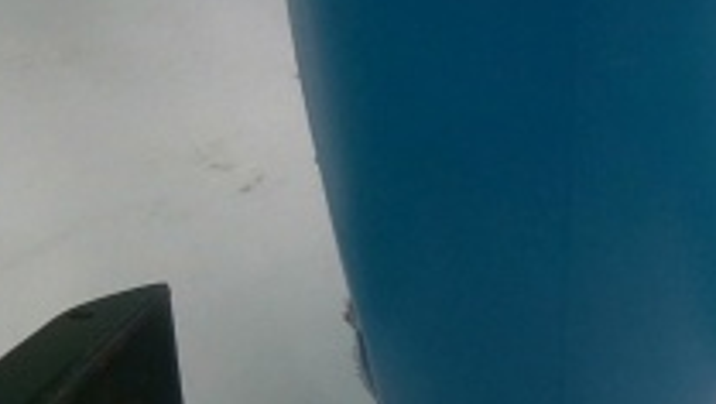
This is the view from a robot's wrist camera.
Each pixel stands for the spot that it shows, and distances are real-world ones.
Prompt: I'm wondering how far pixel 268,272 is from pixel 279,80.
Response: about 10.1 centimetres

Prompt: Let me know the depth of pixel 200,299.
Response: about 22.3 centimetres

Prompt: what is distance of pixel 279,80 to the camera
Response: about 30.3 centimetres

